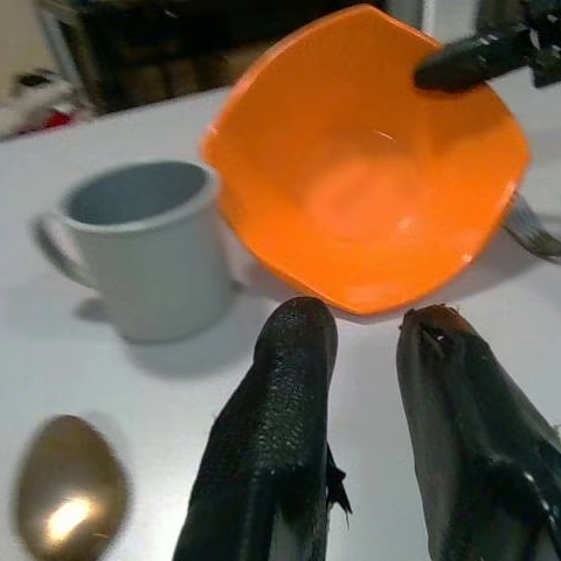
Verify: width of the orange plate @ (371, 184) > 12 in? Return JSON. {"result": false}
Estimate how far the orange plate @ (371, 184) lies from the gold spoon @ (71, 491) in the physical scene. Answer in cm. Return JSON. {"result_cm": 26.2}
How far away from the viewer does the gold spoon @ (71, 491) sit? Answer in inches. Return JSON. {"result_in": 8.0}
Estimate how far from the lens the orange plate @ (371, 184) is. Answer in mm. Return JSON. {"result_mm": 352}
